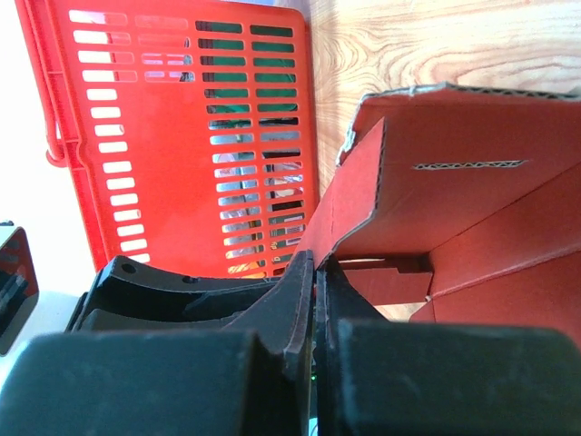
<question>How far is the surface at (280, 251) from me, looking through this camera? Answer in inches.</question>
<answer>17.5</answer>
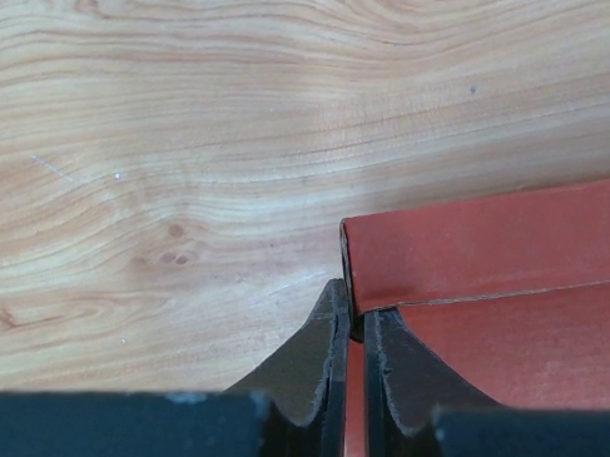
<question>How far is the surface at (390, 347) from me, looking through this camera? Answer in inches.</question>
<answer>3.8</answer>
